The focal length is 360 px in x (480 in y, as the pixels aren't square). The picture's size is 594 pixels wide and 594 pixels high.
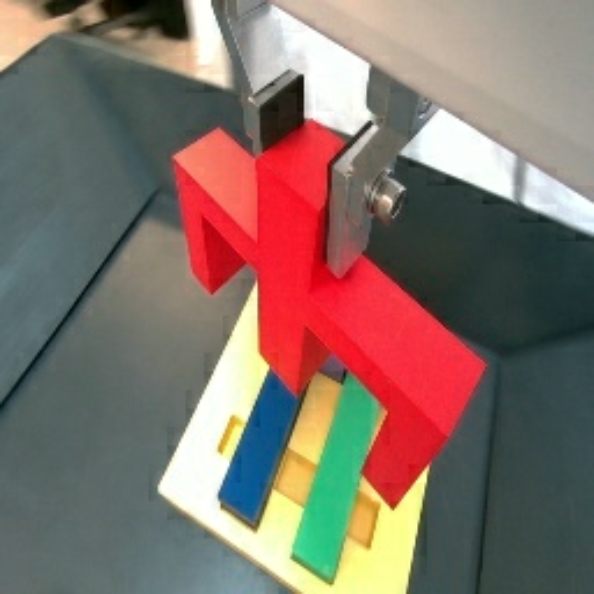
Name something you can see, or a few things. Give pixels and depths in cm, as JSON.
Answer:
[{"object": "board", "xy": [209, 455], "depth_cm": 35.2}]

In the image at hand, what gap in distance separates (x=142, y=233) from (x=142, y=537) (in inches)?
12.52

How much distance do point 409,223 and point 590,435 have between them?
23.4 centimetres

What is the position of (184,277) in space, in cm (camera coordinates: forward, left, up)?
(50.9, 14.9, 2.1)

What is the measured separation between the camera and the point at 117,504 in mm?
381

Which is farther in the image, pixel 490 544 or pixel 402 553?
pixel 490 544

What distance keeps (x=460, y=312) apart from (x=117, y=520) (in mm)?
434

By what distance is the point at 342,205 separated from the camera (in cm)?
11.9

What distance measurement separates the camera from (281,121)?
137mm

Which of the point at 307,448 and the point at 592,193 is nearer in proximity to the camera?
the point at 592,193

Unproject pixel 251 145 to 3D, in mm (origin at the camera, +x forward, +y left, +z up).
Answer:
(470, 50, 148)

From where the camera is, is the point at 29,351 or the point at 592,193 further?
the point at 29,351

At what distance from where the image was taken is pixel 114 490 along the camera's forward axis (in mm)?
387

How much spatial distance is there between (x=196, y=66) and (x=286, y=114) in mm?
444

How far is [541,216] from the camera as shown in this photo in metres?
0.356

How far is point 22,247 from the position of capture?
452mm

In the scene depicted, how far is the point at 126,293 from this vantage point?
0.496 m

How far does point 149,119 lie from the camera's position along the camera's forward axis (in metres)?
0.515
